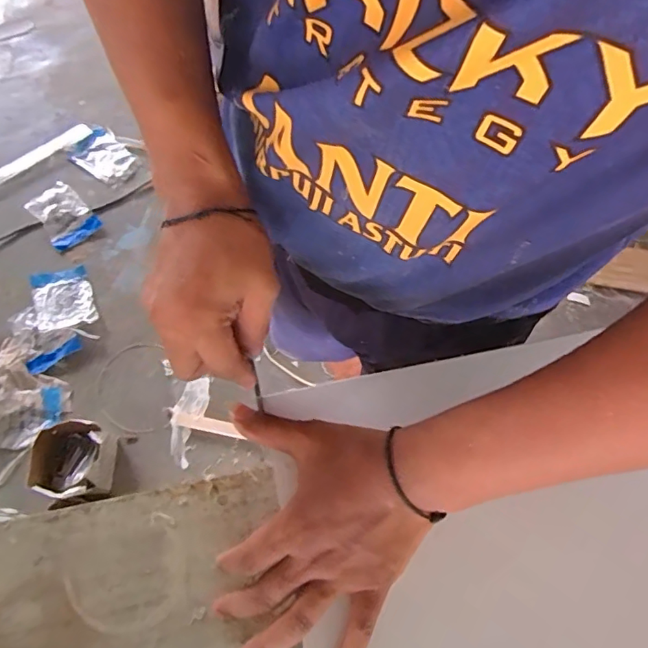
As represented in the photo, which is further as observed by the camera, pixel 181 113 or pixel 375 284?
pixel 375 284

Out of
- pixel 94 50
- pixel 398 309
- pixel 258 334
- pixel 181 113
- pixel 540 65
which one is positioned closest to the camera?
pixel 540 65

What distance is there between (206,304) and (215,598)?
201mm

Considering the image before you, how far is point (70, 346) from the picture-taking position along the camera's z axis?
49.46 inches

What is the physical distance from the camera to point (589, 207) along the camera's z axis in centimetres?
21.2

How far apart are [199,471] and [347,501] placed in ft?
3.11

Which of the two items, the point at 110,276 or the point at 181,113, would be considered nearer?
the point at 181,113

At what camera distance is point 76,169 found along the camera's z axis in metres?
1.45

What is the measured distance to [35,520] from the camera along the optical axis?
1.166 ft

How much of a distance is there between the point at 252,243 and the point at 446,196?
0.381ft

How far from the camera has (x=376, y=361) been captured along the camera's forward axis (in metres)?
0.50

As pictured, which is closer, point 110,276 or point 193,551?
point 193,551

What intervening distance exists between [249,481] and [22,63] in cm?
179.3

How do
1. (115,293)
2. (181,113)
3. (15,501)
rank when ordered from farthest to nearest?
(115,293) → (15,501) → (181,113)

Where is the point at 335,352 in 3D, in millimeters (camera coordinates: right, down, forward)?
(17, 41, 733)

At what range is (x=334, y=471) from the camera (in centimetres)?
30.8

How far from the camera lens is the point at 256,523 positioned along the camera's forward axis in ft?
1.18

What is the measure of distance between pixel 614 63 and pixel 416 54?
0.200 ft

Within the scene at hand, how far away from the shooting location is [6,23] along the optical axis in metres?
1.66

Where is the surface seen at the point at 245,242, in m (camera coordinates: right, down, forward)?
(-0.045, -0.047, 0.292)

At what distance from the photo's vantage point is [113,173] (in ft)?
4.79

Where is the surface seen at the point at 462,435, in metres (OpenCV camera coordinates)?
(0.075, 0.060, 0.274)

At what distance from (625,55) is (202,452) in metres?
1.16
